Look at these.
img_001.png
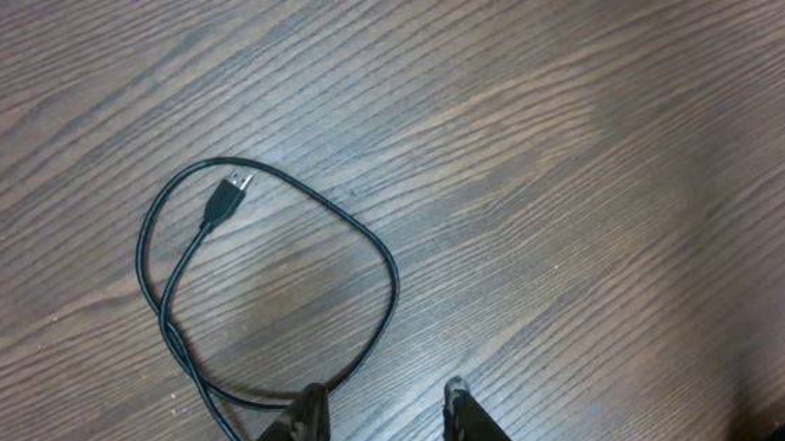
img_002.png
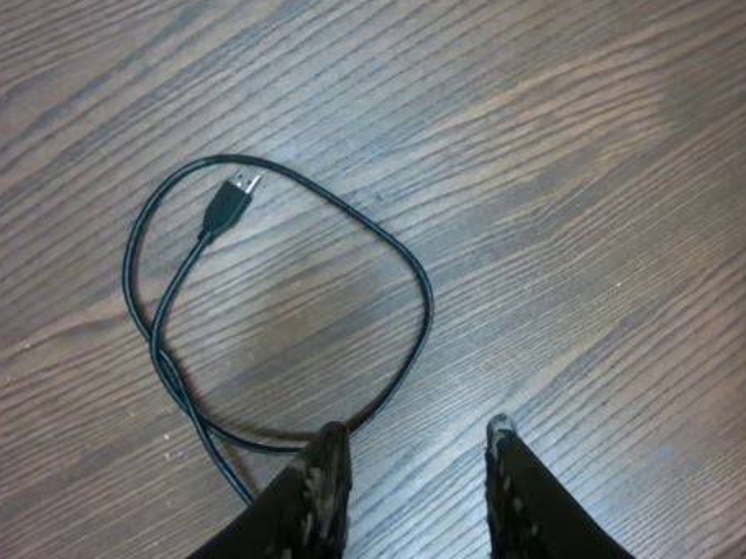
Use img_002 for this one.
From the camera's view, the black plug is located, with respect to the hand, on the left.
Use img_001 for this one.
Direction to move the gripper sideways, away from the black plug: right.
